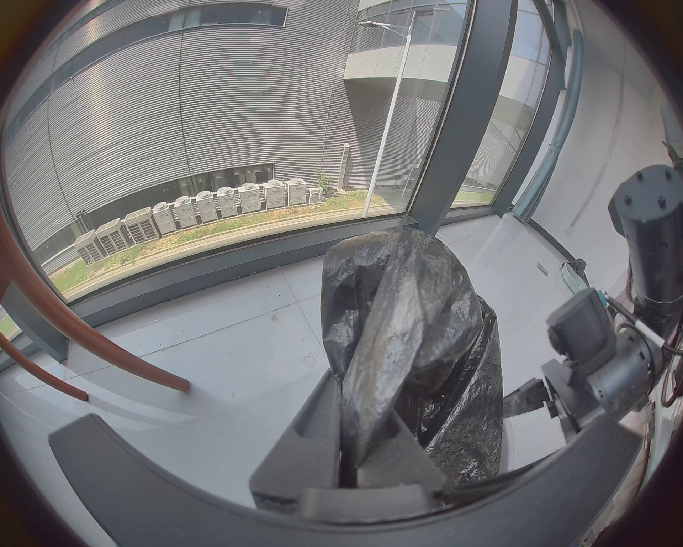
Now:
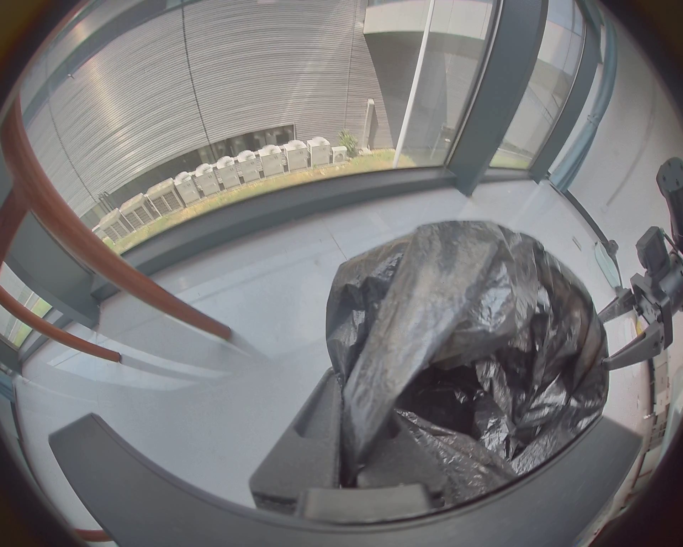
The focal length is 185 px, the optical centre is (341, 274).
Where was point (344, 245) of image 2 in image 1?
[313, 285]
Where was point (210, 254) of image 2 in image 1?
[184, 284]
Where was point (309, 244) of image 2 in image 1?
[279, 282]
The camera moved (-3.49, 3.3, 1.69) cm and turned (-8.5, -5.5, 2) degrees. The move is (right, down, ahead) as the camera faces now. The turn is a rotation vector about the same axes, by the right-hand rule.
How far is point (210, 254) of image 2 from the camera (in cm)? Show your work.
In image 1: (184, 284)
Lens distortion: too large to triangulate
Depth ≈ 42.8 cm
